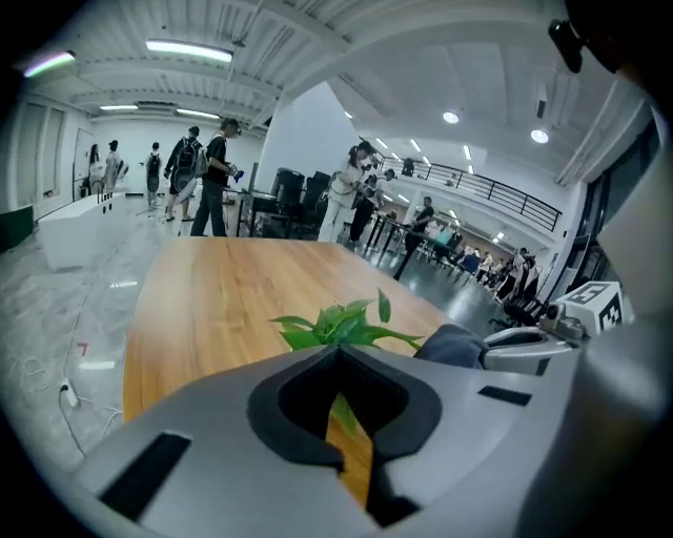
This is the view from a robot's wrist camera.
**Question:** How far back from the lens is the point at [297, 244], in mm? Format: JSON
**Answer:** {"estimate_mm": 900}

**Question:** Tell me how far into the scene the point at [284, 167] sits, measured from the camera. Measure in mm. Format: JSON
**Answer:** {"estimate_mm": 2860}

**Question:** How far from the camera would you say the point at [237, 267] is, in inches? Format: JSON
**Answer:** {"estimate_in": 20.2}

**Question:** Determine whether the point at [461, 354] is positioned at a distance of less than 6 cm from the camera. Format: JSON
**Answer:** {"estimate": false}

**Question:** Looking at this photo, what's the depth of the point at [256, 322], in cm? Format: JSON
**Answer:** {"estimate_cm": 34.7}

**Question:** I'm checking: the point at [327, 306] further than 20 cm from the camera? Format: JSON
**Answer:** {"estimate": true}

